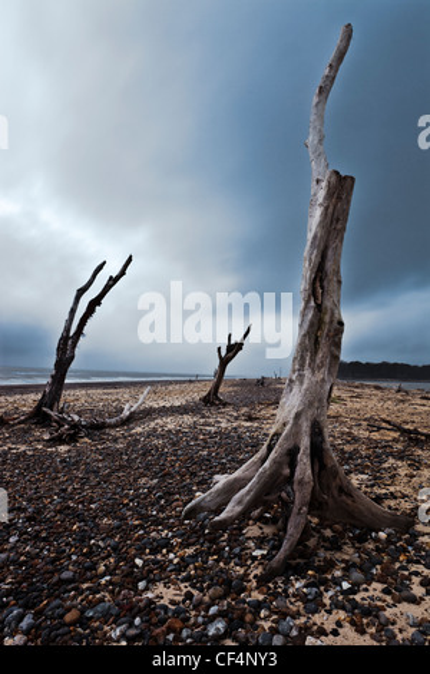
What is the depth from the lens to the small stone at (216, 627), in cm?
267.8
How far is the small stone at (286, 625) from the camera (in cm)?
262.3
